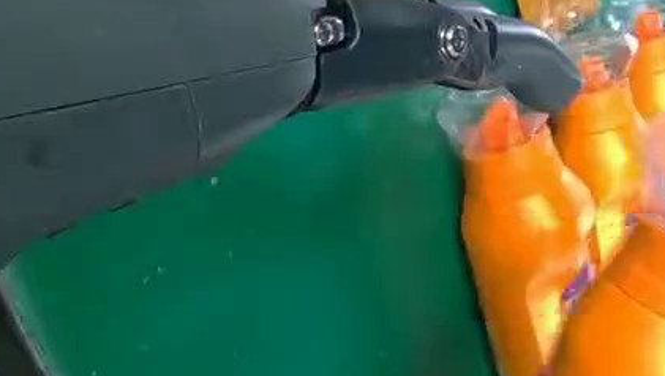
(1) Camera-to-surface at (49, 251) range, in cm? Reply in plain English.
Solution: The scene depth at the surface at (49, 251) is 20.7 centimeters.
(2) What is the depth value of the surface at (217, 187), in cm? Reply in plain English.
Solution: In this image, the depth of the surface at (217, 187) is roughly 25.4 centimeters.
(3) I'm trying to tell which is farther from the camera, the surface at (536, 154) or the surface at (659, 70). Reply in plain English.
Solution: Comparing the surface at (659, 70) and the surface at (536, 154), the more distant object is the surface at (659, 70).
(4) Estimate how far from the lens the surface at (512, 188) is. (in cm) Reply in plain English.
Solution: The depth of the surface at (512, 188) is 33.0 centimeters.
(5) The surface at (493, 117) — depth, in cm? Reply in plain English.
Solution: As far as I can tell, the surface at (493, 117) is 33.0 centimeters from the camera.
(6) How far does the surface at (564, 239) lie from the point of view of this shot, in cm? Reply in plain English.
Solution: Measured from the camera, the surface at (564, 239) is 33.3 centimeters away.
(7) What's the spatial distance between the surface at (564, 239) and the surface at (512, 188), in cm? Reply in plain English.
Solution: The straight-line distance between the surface at (564, 239) and the surface at (512, 188) is 3.8 centimeters.
